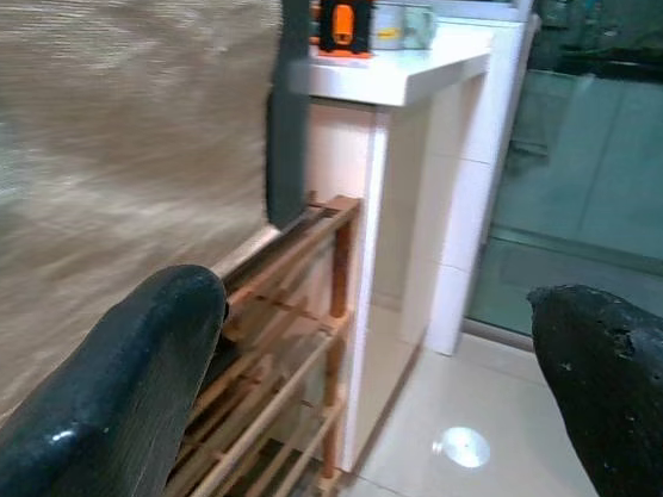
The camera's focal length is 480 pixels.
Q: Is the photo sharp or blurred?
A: Much of the photo is blurred, especially the shiny tan surface on the left.
Q: Tell me how far into the scene the spot at pixel <475, 6> sits, measured from the camera. Use m. Leave out the unit.
A: 0.920
Q: Does the spot at pixel <359, 402> or the spot at pixel <100, 329> sit farther from the camera?
A: spot at pixel <359, 402>
Q: what is the distance from camera to the spot at pixel <441, 467> minus the distance to the spot at pixel <330, 213>
Use m. Leave out the unit.
A: 0.368
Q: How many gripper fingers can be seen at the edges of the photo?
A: Two
Q: Which is further into the scene, the spot at pixel <173, 330> or the rack at <303, 329>?
A: rack at <303, 329>
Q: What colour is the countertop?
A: White
